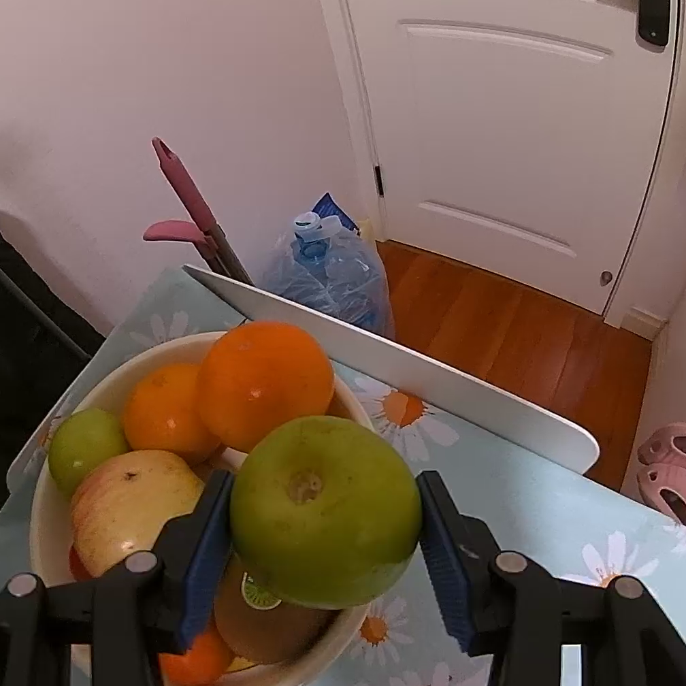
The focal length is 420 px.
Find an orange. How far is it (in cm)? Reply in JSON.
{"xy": [266, 374], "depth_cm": 16.3}
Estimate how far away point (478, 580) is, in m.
0.072
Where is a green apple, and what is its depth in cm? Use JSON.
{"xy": [327, 512], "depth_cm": 9.0}
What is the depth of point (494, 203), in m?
1.001
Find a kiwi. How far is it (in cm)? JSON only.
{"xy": [266, 629], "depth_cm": 13.8}
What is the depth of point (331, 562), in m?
0.087
